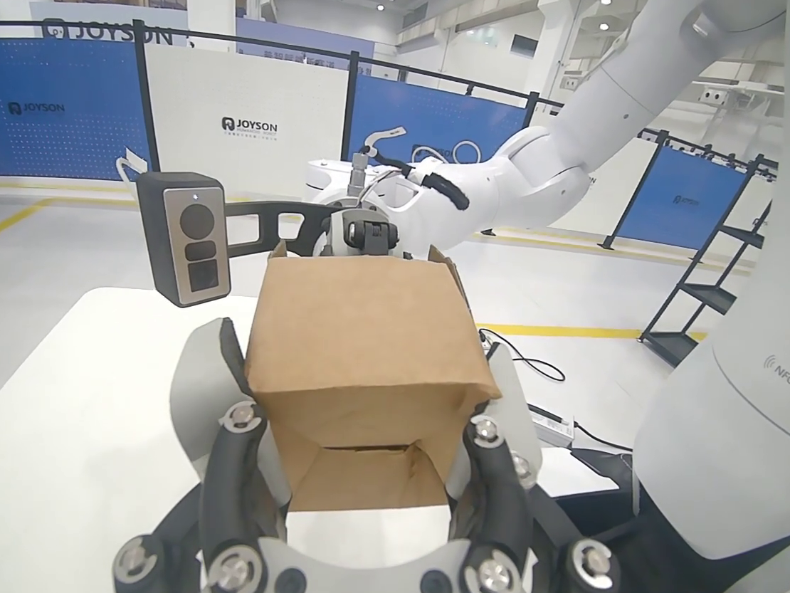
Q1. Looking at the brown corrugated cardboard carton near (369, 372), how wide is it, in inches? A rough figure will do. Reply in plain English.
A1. Width-wise, the brown corrugated cardboard carton near (369, 372) comes in at 3 in.

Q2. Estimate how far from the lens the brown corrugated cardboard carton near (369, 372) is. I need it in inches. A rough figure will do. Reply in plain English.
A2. Along the camera's viewing axis, the brown corrugated cardboard carton near (369, 372) is 4 in out.

